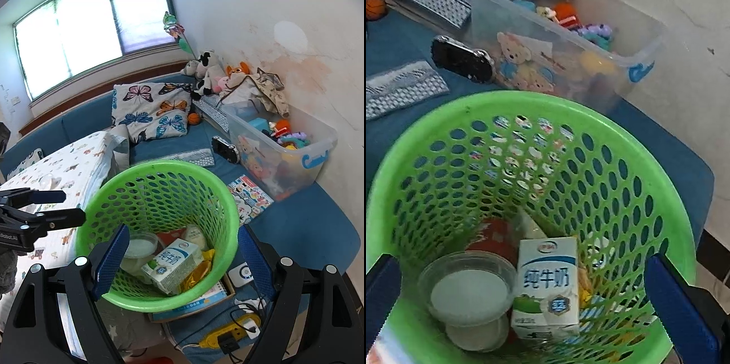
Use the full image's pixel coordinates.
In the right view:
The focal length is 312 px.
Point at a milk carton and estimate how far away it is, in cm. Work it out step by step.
Pixel: (546, 289)
Opposite edges: (514, 289), (579, 289)
Span in pixels = 579 − 514 = 65 px
Actual span ≈ 6.3 cm
Depth = focal length × actual span ÷ span in pixels = 312 × 6.3 ÷ 65 = 30.2 cm
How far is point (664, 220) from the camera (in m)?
0.269
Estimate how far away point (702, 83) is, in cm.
67.6
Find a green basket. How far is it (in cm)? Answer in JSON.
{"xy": [622, 150], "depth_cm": 29.7}
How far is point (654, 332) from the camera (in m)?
0.201
